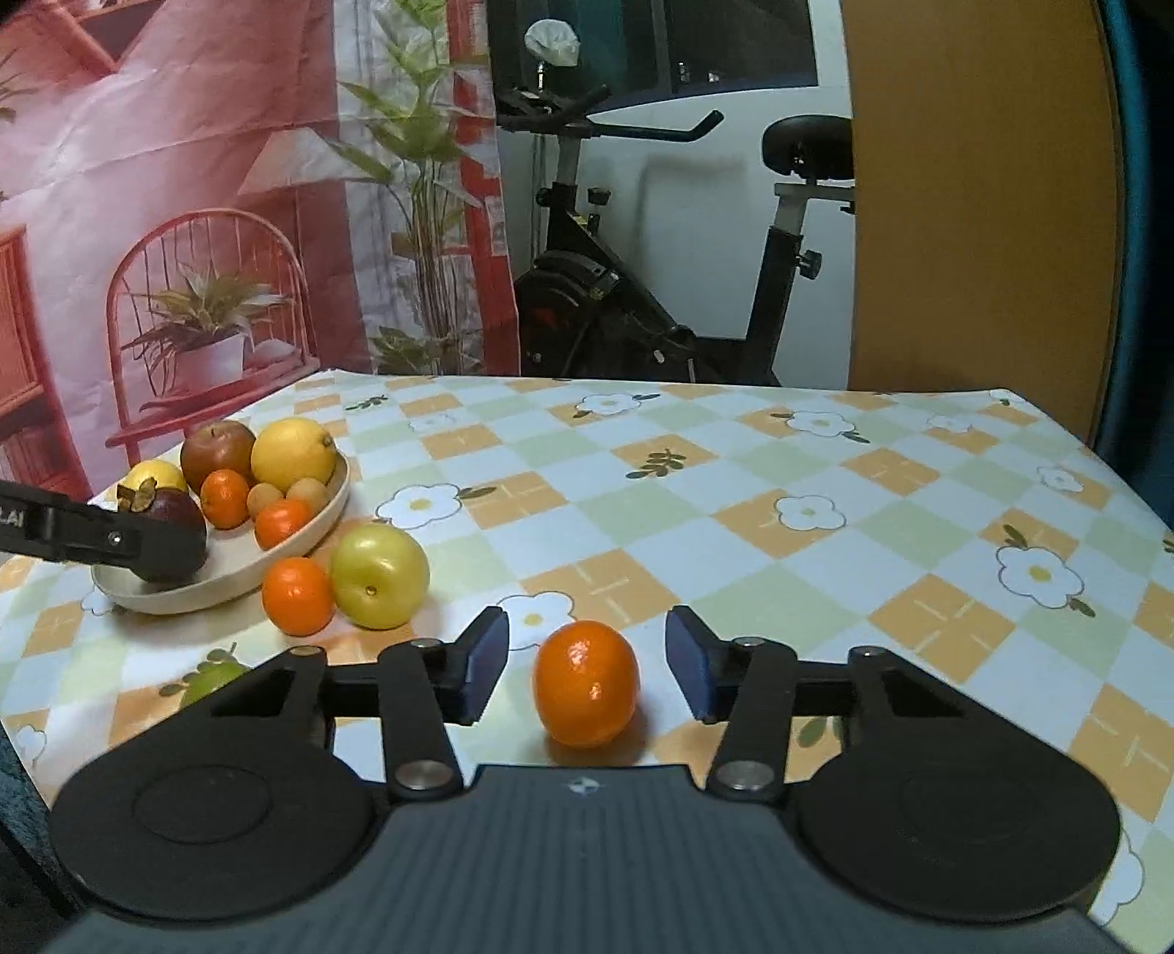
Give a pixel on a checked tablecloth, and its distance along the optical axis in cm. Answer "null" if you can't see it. (808, 558), 25.2 cm
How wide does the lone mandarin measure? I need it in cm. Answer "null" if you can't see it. 3.4 cm
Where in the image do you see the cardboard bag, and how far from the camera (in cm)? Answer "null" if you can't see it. null
